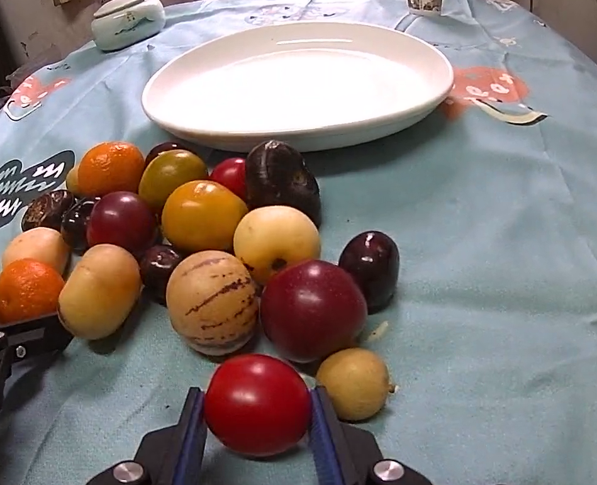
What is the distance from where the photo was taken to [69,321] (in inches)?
5.71

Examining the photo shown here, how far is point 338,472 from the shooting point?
0.07 m

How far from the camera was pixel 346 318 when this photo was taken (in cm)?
13.2

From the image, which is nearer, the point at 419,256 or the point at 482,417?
the point at 482,417

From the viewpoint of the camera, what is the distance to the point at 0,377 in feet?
0.34

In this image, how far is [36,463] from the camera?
0.386 feet

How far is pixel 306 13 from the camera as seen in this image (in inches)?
21.54

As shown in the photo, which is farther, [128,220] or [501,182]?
[501,182]

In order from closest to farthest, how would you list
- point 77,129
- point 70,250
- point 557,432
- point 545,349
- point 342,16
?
point 557,432, point 545,349, point 70,250, point 77,129, point 342,16

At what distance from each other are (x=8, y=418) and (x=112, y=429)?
0.06 m

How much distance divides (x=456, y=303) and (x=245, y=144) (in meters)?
0.15

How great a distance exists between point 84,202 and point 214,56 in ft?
0.78

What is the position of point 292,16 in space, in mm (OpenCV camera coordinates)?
(-1, -364, 545)

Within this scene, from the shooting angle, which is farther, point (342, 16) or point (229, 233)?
point (342, 16)

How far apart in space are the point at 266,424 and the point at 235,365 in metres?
0.02

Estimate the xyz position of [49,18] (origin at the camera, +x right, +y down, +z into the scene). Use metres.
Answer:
(-0.987, -1.000, 1.174)

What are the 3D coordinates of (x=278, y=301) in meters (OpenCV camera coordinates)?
(-0.007, 0.021, 0.137)

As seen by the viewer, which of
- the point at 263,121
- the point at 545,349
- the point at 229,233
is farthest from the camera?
the point at 263,121

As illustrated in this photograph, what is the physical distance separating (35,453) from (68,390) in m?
0.04

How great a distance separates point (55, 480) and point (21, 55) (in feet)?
6.31

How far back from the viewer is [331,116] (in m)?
0.28

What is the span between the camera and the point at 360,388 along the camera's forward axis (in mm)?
123

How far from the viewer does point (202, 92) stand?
336 millimetres
